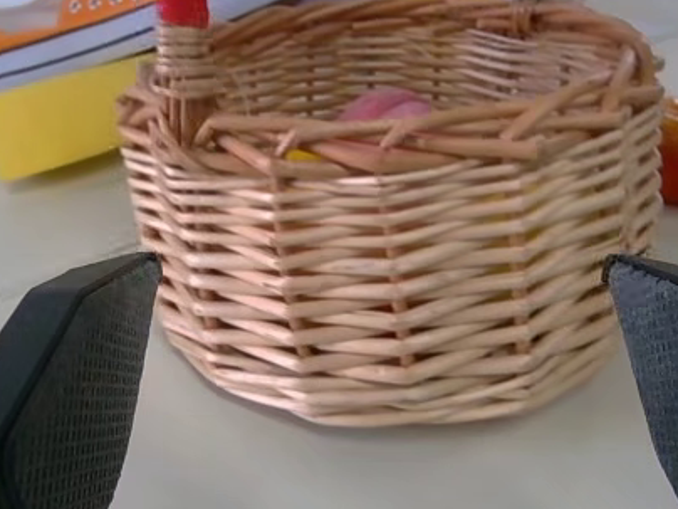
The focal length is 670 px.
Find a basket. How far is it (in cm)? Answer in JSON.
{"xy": [378, 272], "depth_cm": 18.0}
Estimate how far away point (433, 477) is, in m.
0.199
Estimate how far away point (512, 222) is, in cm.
17.8
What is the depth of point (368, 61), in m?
0.336
